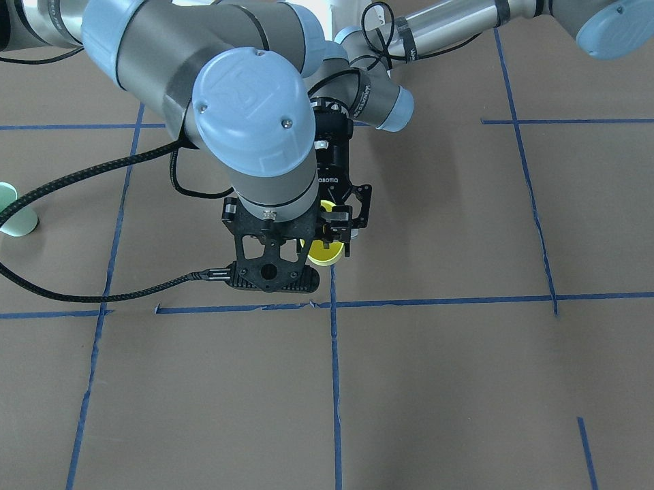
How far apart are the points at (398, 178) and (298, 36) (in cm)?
52.7
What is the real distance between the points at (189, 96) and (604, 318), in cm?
79.5
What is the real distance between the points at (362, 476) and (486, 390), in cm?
24.5
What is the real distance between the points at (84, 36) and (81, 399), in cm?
62.1
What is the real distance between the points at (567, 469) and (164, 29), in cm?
78.6
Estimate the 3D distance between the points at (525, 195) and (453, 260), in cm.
21.7
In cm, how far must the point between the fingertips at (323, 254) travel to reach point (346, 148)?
16.0
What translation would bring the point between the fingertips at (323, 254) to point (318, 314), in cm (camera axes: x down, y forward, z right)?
10.8, 16.1, -2.3
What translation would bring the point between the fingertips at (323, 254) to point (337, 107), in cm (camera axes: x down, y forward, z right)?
-21.4, 2.3, 1.9
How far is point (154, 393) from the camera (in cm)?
75.9
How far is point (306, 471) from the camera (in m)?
0.725
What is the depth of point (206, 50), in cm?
33.1
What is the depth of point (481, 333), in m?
0.826
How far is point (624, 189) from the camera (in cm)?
96.3
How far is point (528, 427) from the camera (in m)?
0.764
